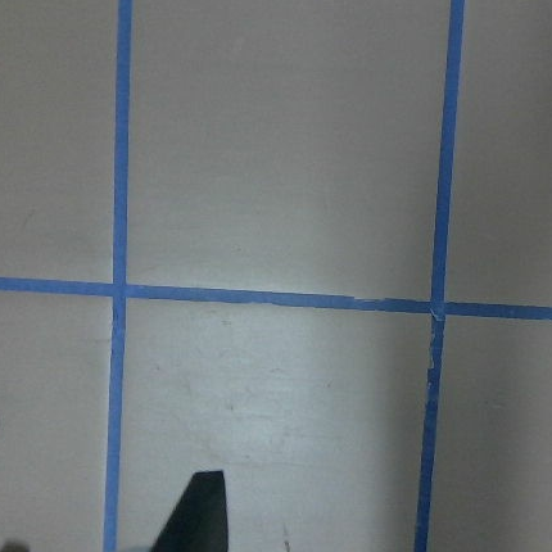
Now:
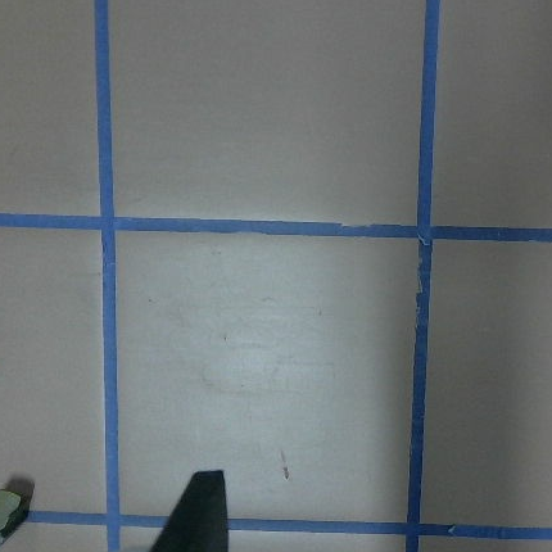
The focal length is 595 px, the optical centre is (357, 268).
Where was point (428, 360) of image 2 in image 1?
[437, 436]
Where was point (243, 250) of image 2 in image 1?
[254, 321]
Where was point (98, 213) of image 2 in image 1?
[110, 280]
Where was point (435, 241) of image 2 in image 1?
[448, 317]
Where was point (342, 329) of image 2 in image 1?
[351, 402]
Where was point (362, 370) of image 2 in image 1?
[370, 445]
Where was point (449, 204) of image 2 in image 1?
[463, 280]
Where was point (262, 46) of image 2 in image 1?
[281, 121]
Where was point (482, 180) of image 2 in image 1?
[495, 258]
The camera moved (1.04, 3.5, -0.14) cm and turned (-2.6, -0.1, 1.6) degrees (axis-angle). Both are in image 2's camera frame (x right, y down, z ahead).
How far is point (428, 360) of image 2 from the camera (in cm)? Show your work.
Match in image 1: (437, 436)
Lens distortion: small
Without the rotation = (437, 436) rotated by (2.6, 0.1, -1.6) degrees = (441, 405)
Shift in y = 405 - 360 = 45 px
Pixels from centre = 405 - 268 = 137 px
Depth = (focal length · move down - pixels from centre · move ahead) / shift = (595 · 3.5 - 137 · (-0.14)) / 45 = (2082.5 - (-19.18)) / 45 = 2101.68 / 45 = 46.7 cm
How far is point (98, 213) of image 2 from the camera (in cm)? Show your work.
Match in image 1: (110, 280)
Lens distortion: small
Without the rotation = (110, 280) rotated by (2.6, 0.1, -1.6) degrees = (111, 260)
Shift in y = 260 - 213 = 47 px
Pixels from centre = 260 - 268 = -8 px
Depth = (focal length · move down - pixels from centre · move ahead) / shift = (595 · 3.5 - (-8) · (-0.14)) / 47 = (2082.5 - 1.12) / 47 = 2081.38 / 47 = 44.3 cm
